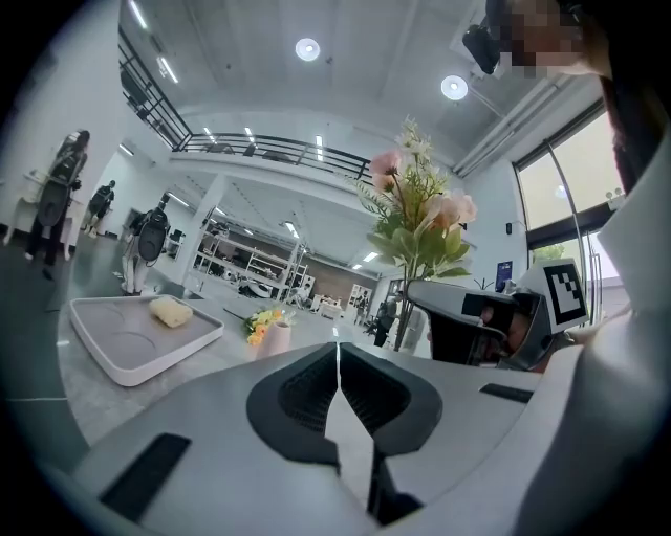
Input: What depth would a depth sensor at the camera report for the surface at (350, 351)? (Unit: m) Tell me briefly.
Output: Somewhere near 0.09 meters.
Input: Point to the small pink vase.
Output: (276, 338)
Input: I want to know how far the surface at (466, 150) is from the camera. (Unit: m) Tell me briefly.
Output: Roughly 2.62 meters from the viewpoint.
